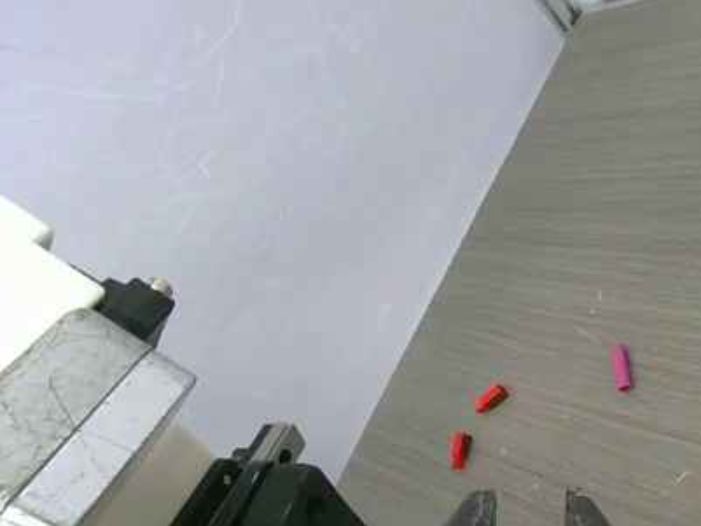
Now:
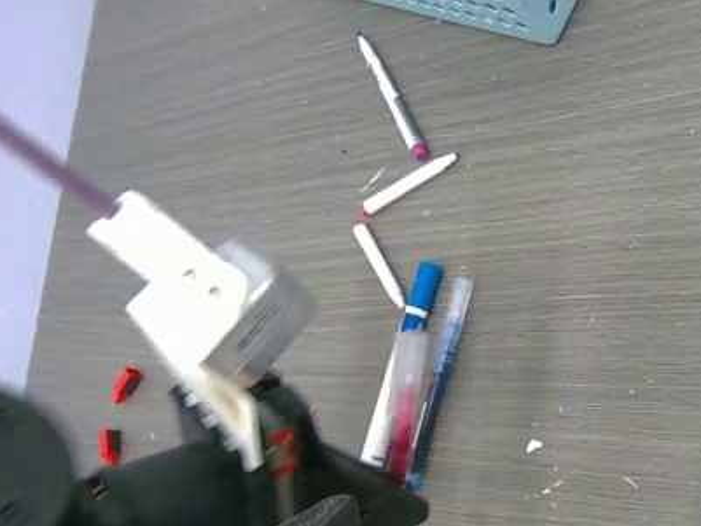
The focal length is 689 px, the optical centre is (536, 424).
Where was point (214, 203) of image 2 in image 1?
[622, 260]
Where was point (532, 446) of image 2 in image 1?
out of view
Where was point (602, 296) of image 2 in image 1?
out of view
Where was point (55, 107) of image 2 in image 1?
[486, 151]
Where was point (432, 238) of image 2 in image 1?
out of view
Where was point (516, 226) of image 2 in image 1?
out of view
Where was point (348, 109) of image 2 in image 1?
out of view
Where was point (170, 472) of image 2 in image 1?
moved
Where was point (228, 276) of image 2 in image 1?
moved
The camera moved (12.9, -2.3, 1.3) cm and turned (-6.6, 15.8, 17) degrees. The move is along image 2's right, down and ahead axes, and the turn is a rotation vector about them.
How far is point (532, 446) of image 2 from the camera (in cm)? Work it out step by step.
In image 1: out of view, so can't triangulate
Estimated depth ≈ 41.0 cm
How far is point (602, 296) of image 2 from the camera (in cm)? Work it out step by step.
In image 1: out of view, so can't triangulate
Estimated depth ≈ 40.1 cm
